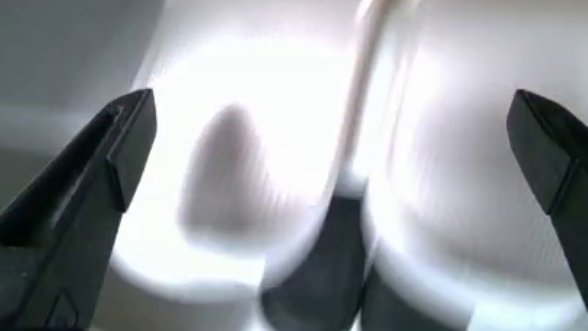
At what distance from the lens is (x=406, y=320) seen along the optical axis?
0.355 meters

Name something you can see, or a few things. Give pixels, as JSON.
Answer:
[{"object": "white slippers", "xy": [423, 86]}]

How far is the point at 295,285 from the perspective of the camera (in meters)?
0.365

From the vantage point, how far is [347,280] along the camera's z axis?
0.364 meters

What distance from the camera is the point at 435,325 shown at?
0.353 meters

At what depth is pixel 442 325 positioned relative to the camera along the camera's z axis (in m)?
0.351

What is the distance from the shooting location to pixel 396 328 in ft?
1.163
